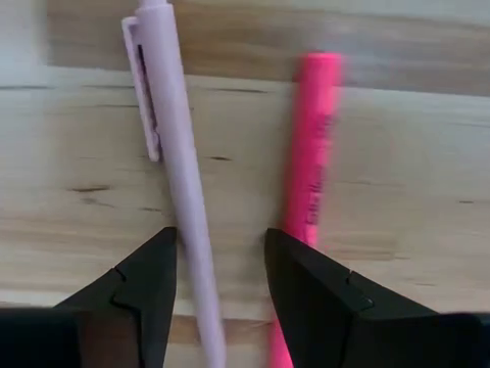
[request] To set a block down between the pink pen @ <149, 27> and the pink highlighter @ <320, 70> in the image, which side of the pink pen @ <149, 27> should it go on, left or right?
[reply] Right.
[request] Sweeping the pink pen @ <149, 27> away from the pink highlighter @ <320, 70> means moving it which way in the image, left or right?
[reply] Left.
